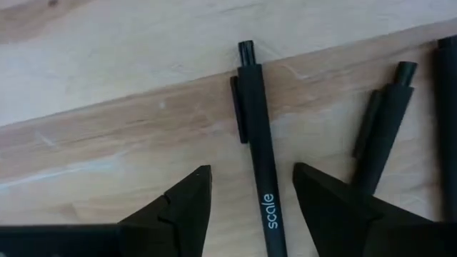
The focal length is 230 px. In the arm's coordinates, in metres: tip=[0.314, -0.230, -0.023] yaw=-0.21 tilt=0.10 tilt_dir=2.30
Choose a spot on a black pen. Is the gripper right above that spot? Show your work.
Black pen: at (257, 143)
Where the gripper would land: (251, 171)
Gap right in the picture: about 0.001 m
Gap up in the picture: about 0.022 m
Picture right, in the arm's axes = (cos(yaw), sin(yaw)) = (cos(-0.21), sin(-0.21)) = (0.978, -0.208)
Picture up, in the arm's axes = (-sin(yaw), cos(yaw)) = (0.208, 0.978)
Move = gap right * picture right + gap up * picture up = 0.001 * (0.978, -0.208) + 0.022 * (0.208, 0.978) = (0.006, 0.021) m
New position = tip + move = (0.314, -0.230) + (0.006, 0.021) = (0.320, -0.209) m
Length of the move = sqrt(0.006^2 + 0.021^2) = 0.022 m
Lined up (within 0.02 m)? 0.022 >= 0.02, so no
